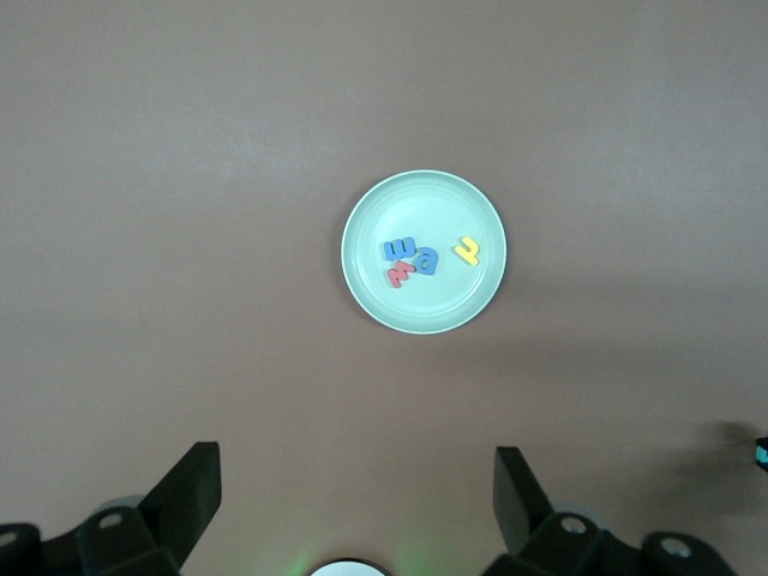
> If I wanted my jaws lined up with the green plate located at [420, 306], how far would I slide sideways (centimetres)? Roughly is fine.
Right by 5 centimetres
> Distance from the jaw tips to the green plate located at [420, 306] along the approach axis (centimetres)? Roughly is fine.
43 centimetres
